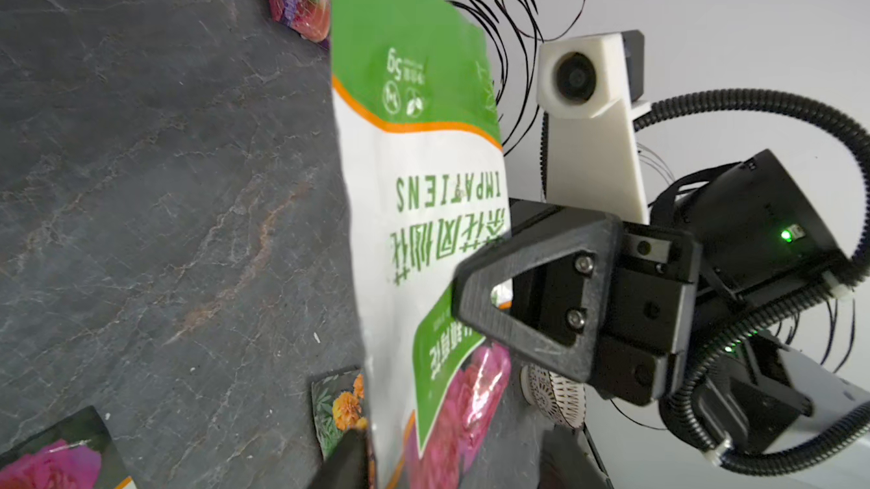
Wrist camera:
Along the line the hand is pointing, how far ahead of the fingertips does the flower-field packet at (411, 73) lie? 0.044 m from the fingertips.
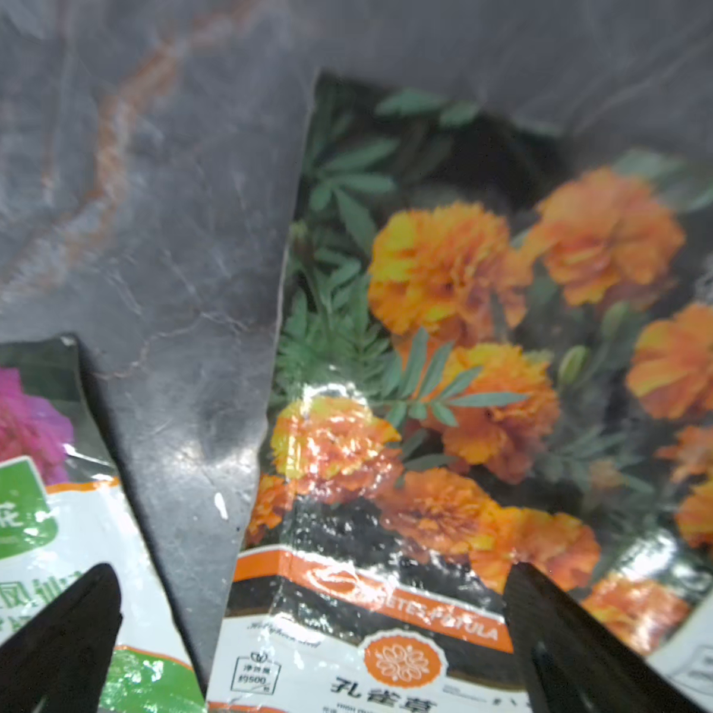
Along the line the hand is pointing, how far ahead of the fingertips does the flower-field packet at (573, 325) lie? 0.012 m from the fingertips.
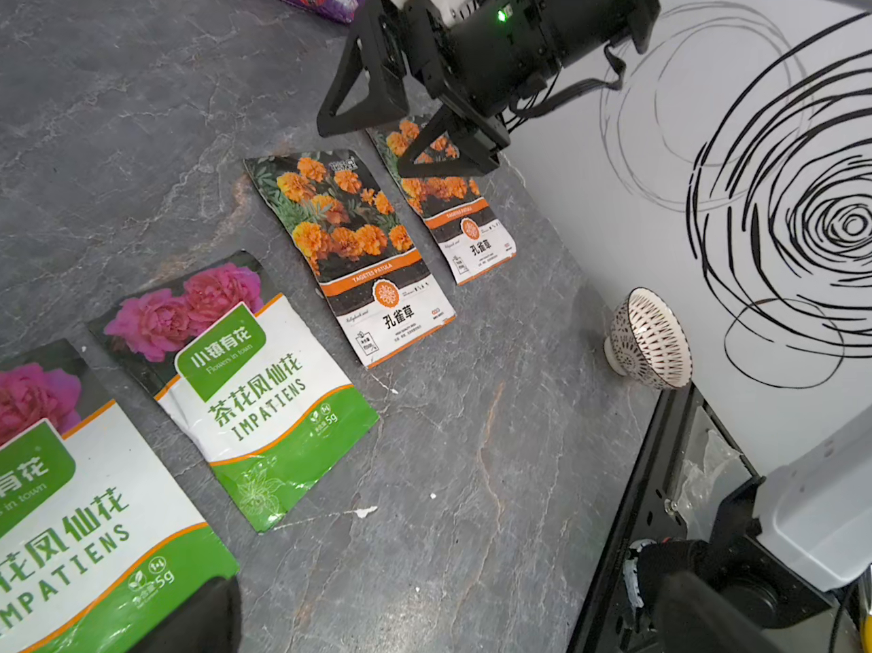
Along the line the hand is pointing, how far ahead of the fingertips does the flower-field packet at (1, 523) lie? 0.079 m from the fingertips.
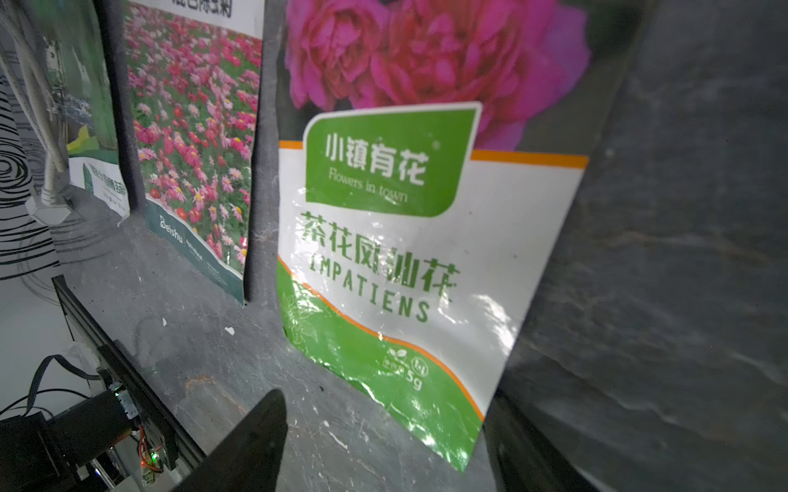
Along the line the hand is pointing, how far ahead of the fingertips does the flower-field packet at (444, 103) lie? 0.021 m from the fingertips.
